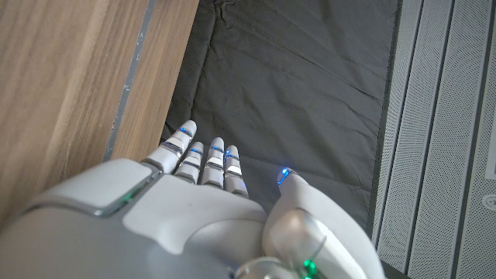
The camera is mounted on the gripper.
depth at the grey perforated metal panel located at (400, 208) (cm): 117
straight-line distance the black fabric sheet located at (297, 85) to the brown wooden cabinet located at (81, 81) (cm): 58
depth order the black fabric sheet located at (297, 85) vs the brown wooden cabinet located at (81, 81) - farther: black fabric sheet
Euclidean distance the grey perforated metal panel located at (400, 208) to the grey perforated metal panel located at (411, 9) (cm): 137
